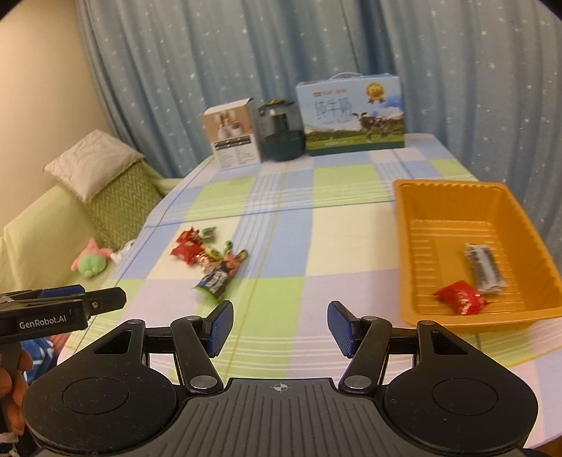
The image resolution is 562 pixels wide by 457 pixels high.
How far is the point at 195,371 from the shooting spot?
62mm

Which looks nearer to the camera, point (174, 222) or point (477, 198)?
point (477, 198)

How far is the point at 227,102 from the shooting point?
1.02m

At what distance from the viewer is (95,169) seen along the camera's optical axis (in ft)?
3.43

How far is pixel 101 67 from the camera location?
1064 millimetres

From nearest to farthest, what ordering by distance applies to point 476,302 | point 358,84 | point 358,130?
point 476,302 < point 358,84 < point 358,130

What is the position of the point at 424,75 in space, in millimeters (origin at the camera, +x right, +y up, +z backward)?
(469, 544, -631)

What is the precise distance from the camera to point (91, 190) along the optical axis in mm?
1022

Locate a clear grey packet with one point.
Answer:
(484, 269)

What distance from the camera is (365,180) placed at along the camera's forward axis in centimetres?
54.6

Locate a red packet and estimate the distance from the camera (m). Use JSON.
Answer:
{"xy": [461, 297], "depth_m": 0.247}

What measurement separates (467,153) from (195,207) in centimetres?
90.2

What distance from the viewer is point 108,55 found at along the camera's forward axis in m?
1.01

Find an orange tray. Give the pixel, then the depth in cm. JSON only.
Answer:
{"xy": [415, 210], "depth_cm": 40.2}

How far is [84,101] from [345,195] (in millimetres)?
1736

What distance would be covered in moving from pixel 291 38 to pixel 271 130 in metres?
0.45

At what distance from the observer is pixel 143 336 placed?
2.99 inches

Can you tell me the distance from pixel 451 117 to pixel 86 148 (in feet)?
5.46

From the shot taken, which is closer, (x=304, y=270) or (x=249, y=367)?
(x=249, y=367)

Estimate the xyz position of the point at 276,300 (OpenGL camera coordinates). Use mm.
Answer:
(-5, -78, -354)
